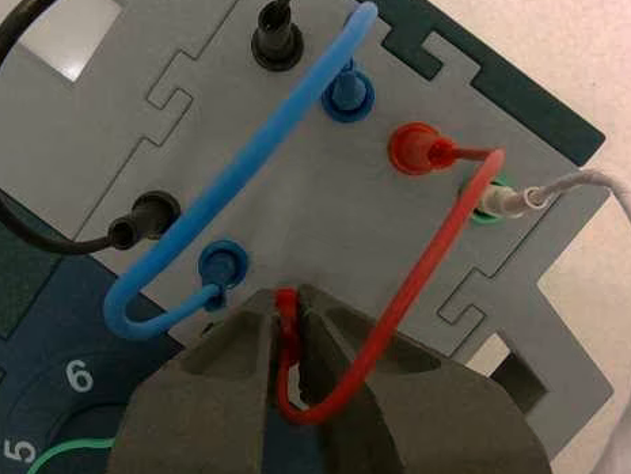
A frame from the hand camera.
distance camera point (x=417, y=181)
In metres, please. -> 0.157 metres
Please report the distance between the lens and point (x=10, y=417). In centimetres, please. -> 16.7 centimetres
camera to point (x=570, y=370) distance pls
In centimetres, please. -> 16.8 centimetres
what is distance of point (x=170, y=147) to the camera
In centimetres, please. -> 15.4 centimetres
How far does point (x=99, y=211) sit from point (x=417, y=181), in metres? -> 0.088 metres
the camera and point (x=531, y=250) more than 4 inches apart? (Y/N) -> Y
